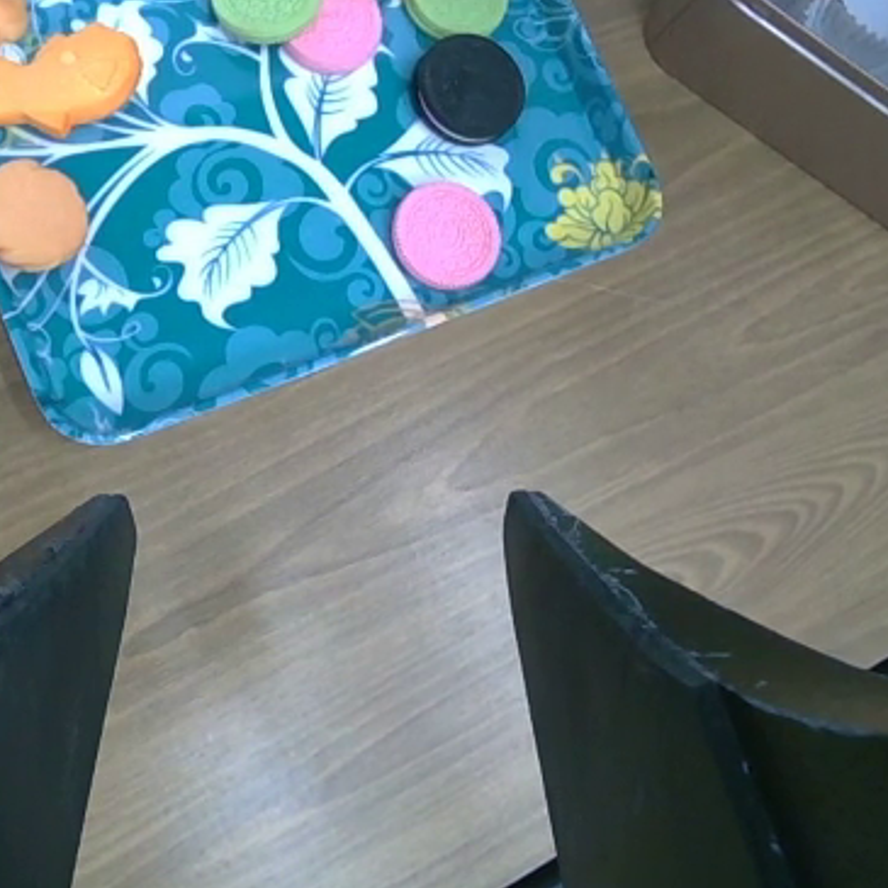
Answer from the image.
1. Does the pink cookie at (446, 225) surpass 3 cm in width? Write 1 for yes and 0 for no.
1
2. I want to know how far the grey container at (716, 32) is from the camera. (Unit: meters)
It's about 0.40 m away.
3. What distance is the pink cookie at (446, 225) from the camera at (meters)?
Estimated at 0.38 m.
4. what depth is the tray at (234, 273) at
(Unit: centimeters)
36 cm, roughly.
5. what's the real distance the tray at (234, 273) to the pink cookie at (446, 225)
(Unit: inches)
About 3 in, straight-line.
